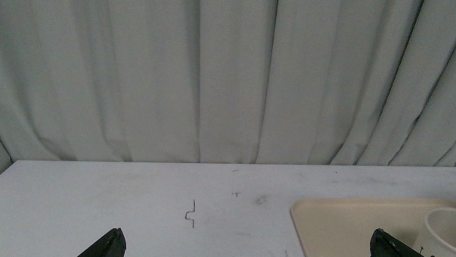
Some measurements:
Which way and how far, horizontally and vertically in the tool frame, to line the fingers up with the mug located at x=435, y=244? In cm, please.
Right by 25 cm and down by 18 cm.
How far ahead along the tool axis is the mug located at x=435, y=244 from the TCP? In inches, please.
Roughly 7 in.
